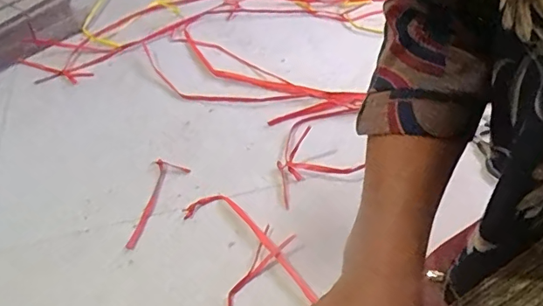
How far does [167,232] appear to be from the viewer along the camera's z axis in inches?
21.41

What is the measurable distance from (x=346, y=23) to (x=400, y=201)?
58.6cm

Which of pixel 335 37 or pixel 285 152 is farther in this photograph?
pixel 335 37

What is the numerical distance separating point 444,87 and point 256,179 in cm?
31.9

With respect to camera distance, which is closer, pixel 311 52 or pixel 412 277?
pixel 412 277

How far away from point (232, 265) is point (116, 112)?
0.300 m

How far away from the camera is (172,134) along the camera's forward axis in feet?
2.136

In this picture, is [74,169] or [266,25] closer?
[74,169]

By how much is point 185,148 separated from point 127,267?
0.591 ft

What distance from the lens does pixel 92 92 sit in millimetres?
712

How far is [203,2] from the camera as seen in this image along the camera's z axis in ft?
2.928

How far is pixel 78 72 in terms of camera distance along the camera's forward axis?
30.19 inches

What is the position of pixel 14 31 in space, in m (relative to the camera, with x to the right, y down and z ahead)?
(-0.403, -0.191, 0.760)

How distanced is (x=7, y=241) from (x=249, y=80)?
1.281 feet

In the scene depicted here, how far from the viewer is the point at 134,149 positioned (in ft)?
2.063

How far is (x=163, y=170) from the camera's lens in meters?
0.604

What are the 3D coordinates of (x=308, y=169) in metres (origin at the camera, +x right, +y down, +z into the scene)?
(0.046, 0.020, 0.596)

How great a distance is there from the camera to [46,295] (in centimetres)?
49.0

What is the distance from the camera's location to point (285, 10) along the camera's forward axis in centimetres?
87.3

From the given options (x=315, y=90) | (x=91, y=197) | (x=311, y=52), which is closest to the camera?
(x=91, y=197)

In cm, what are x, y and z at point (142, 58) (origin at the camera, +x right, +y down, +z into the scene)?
(-20.4, -15.0, 76.9)

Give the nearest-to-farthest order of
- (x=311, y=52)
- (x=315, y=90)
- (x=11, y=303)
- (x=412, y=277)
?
(x=412, y=277) < (x=11, y=303) < (x=315, y=90) < (x=311, y=52)

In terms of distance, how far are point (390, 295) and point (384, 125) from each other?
10.8cm
